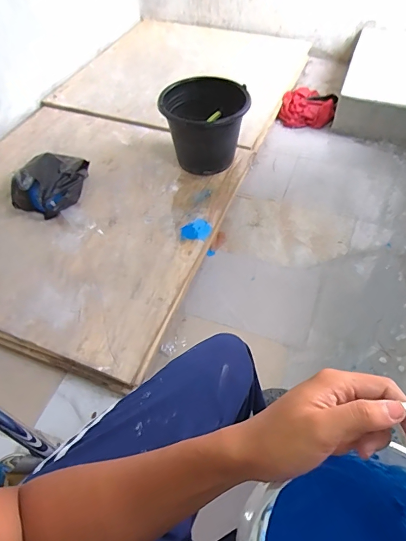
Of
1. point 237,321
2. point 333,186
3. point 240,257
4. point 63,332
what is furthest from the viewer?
point 333,186

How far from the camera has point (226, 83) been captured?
148.2 centimetres

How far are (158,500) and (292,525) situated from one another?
0.18 metres

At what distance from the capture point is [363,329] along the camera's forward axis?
1193 mm

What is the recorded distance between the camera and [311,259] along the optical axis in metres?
1.36

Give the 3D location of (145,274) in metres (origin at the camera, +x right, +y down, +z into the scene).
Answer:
(-0.181, 0.013, 1.224)

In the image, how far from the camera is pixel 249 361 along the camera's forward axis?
59.5cm

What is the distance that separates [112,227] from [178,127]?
420mm

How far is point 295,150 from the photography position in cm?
173.6

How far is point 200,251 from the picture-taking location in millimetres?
1294

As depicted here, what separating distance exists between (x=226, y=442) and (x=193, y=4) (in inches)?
99.81

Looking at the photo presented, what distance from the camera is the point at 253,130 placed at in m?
1.68

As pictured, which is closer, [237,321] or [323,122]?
[237,321]

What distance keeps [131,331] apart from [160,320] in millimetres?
89

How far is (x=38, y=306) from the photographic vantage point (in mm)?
1176

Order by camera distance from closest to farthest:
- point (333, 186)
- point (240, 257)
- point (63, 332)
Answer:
point (63, 332) → point (240, 257) → point (333, 186)

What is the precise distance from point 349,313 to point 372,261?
236mm

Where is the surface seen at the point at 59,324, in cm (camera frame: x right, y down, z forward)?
(-42.2, 16.1, 114.2)

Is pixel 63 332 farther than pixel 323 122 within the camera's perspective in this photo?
No

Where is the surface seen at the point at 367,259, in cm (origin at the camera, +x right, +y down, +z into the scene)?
(57.2, -3.7, 134.9)

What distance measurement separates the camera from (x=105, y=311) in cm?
115.5

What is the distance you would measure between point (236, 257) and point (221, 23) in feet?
5.43

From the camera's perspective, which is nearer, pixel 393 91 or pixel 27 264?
pixel 27 264
